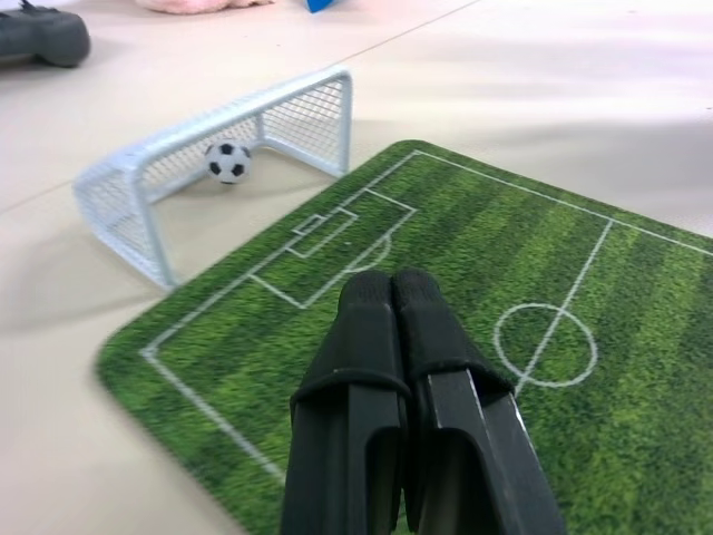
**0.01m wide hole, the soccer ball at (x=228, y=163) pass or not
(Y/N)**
N

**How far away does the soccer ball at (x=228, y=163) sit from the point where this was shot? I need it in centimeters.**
22.1

